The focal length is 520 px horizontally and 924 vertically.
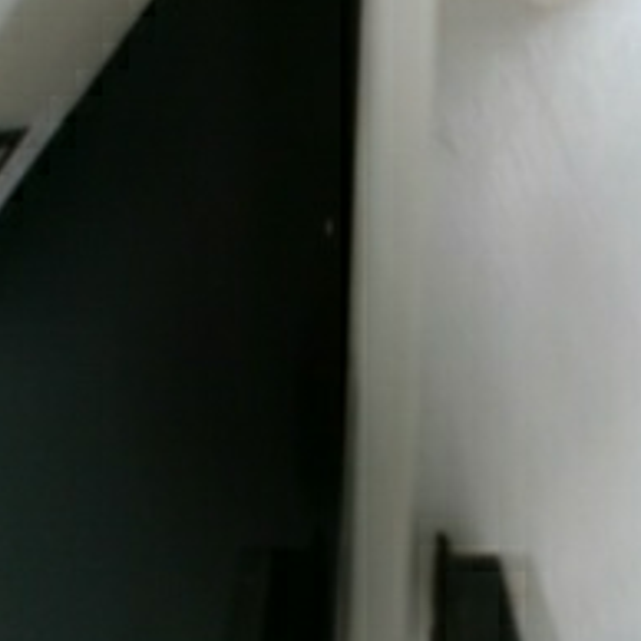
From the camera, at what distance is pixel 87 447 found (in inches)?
3.66

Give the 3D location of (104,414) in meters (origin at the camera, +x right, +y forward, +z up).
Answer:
(-0.037, 0.092, -0.009)

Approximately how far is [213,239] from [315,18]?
2.6cm

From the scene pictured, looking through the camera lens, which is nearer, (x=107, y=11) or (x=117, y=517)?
(x=107, y=11)

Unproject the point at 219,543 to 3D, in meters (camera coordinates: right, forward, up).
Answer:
(-0.018, 0.095, -0.022)

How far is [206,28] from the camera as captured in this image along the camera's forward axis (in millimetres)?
83

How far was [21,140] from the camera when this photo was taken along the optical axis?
78 millimetres

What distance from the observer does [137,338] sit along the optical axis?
9.0 cm

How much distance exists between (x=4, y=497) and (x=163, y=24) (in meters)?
0.054

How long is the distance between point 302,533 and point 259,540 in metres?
0.010

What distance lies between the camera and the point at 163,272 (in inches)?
3.47

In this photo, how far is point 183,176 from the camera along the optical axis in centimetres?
8.6

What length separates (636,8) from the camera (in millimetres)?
92

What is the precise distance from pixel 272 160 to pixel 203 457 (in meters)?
0.032

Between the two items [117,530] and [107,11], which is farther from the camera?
[117,530]

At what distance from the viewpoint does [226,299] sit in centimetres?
8.9

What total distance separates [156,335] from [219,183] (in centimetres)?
1.8

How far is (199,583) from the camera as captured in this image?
0.313ft

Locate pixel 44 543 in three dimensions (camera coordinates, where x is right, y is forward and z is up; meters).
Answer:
(-0.049, 0.096, -0.022)

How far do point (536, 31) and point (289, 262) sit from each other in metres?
0.053
